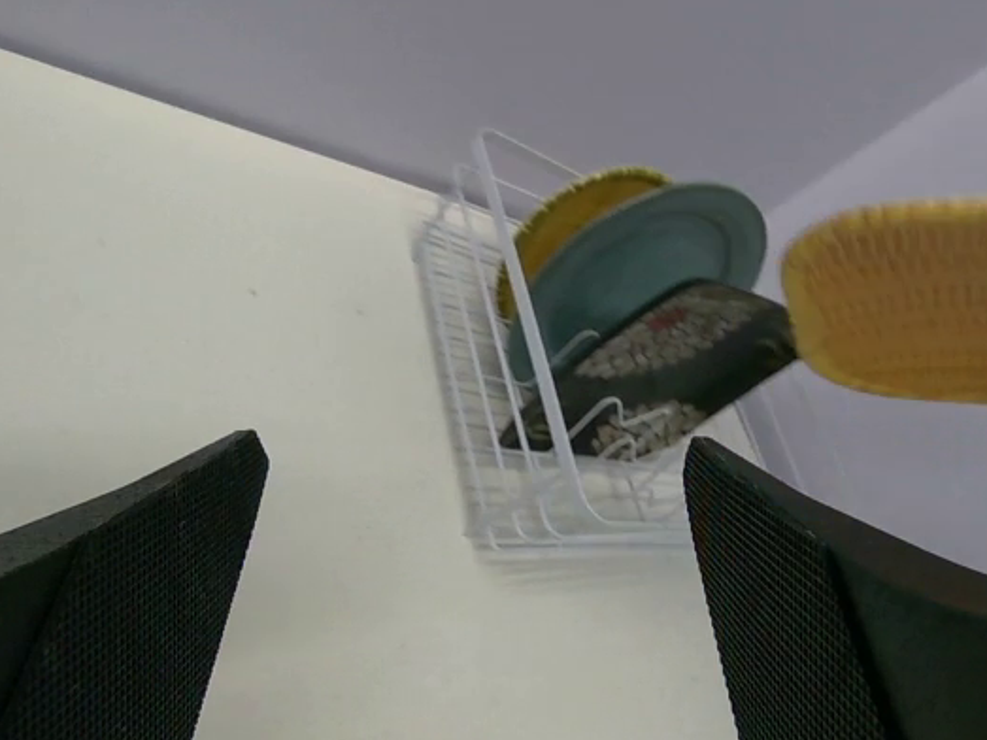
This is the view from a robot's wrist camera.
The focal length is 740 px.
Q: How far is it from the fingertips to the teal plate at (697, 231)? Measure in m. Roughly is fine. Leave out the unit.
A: 0.44
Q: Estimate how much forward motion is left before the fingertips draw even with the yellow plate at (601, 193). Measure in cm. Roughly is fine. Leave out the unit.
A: 37
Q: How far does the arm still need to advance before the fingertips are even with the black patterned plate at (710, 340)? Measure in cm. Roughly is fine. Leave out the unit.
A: 25
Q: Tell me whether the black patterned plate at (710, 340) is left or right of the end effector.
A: right
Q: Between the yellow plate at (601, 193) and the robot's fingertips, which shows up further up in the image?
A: the yellow plate at (601, 193)
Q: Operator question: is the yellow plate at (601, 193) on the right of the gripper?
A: yes
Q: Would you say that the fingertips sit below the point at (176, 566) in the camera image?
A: no
